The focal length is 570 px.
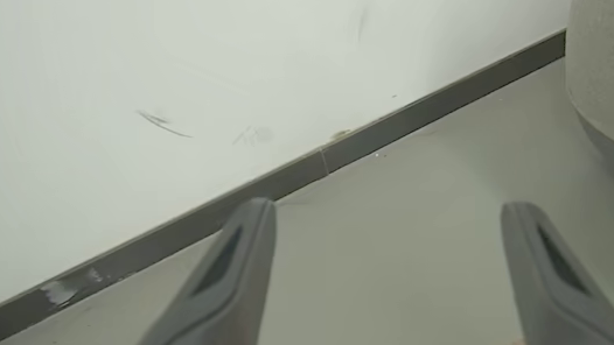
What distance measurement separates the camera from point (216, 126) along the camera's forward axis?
2.320ft

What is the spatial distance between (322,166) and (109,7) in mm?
331

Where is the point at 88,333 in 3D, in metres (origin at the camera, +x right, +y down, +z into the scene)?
(-0.255, 0.192, 0.711)

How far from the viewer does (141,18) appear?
0.610 meters

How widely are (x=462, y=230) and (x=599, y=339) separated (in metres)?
0.620

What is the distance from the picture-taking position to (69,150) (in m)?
0.660

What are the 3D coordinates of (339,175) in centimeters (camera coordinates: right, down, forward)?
(4.7, 0.4, 79.7)

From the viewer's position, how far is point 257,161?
753 millimetres

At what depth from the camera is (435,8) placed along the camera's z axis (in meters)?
0.723

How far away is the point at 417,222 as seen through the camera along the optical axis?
0.692 meters

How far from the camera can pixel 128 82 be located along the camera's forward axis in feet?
2.107

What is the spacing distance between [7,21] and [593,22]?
55.0 centimetres

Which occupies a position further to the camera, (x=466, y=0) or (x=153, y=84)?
(x=466, y=0)

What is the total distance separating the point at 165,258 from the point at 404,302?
330 mm

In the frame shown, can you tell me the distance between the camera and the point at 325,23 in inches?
26.84

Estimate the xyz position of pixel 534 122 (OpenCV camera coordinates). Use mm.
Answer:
(322, -71, 766)

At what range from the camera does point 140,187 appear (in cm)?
71.4

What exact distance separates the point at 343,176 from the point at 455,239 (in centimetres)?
19.9

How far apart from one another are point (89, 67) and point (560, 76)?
645 mm
